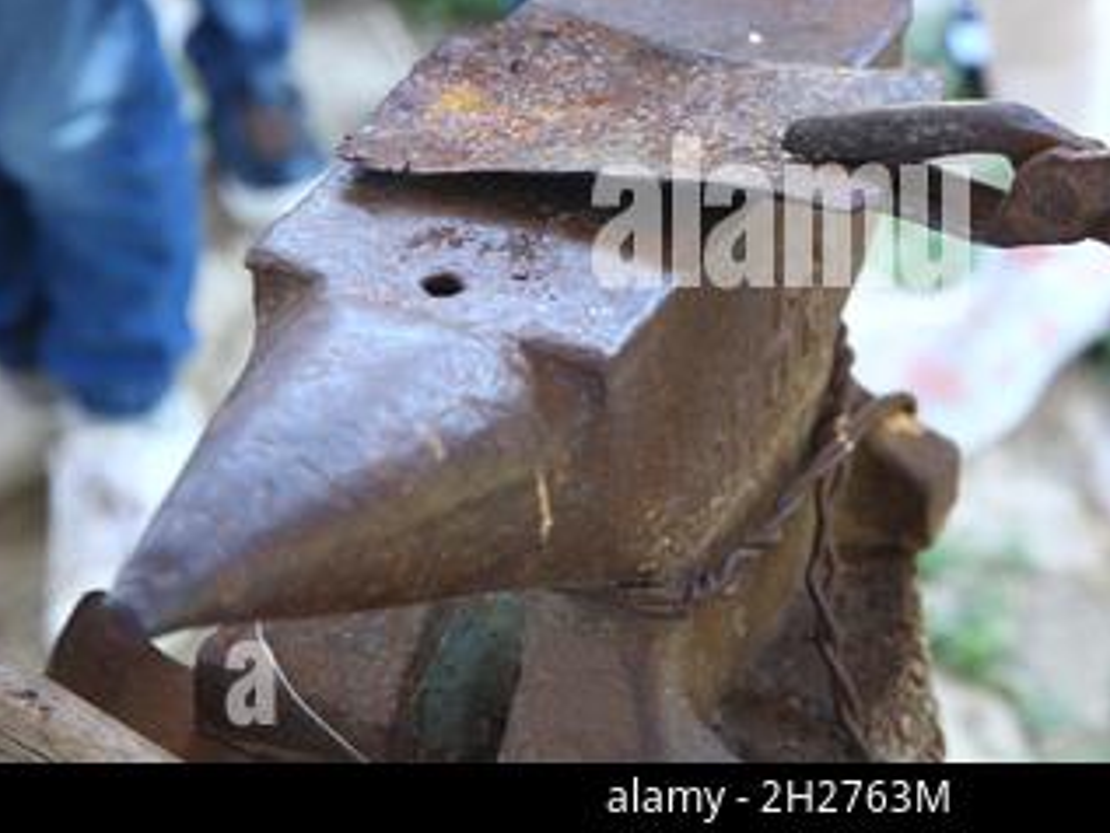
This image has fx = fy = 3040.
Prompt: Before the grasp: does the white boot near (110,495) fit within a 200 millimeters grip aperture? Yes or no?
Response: Yes

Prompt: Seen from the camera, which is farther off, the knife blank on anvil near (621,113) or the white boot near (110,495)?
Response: The white boot

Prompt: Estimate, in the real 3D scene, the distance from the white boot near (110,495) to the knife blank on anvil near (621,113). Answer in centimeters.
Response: 96.3 centimeters

